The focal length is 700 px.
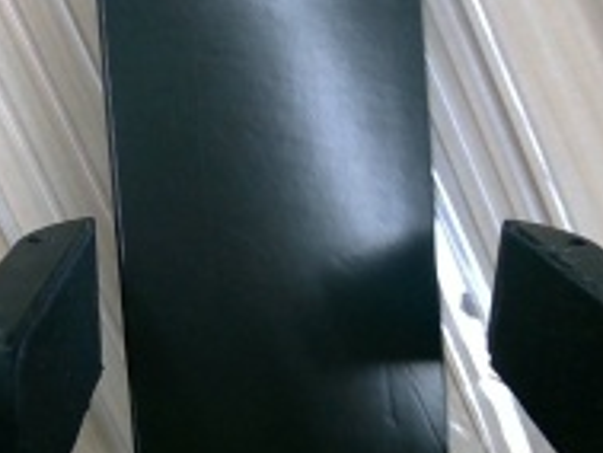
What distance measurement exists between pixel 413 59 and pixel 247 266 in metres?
0.037

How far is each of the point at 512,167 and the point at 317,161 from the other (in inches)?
3.81

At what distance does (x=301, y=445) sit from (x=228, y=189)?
3.7 cm

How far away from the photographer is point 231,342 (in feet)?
0.305

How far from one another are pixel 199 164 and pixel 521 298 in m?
0.047

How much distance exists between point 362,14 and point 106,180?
0.261ft

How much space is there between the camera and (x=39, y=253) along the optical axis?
0.087 meters

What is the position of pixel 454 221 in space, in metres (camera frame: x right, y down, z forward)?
(0.037, -0.001, 0.174)

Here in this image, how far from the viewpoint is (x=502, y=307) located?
0.105 metres

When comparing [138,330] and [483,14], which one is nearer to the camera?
[138,330]

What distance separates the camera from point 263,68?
9.2 cm

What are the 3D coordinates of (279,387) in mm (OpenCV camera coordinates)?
(-3, 22, 95)

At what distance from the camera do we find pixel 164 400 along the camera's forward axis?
0.299ft

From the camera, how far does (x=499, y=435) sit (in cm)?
17.9

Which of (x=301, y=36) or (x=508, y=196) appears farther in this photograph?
(x=508, y=196)

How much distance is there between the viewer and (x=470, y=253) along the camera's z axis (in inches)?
6.90

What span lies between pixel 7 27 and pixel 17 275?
0.287 ft

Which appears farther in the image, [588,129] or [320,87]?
[588,129]

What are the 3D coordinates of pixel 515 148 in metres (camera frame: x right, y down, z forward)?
(0.052, -0.019, 0.177)

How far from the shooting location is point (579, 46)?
0.181 m

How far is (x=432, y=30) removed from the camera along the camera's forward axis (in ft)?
0.559
